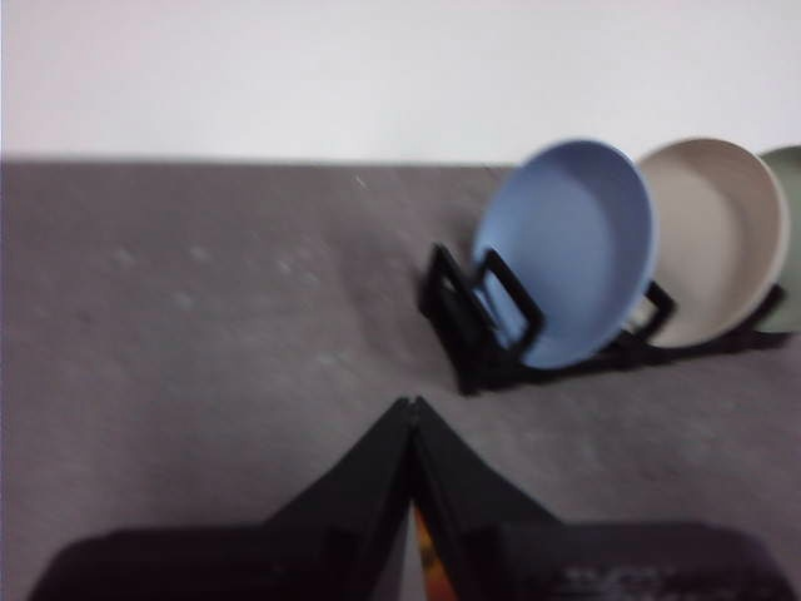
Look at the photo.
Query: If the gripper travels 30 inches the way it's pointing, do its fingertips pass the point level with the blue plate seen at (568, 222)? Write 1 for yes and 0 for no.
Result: 1
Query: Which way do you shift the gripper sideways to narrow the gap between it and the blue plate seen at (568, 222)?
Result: right
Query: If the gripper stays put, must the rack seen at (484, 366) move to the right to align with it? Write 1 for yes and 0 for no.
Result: 0
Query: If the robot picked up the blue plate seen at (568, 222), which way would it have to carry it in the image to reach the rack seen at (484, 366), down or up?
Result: down
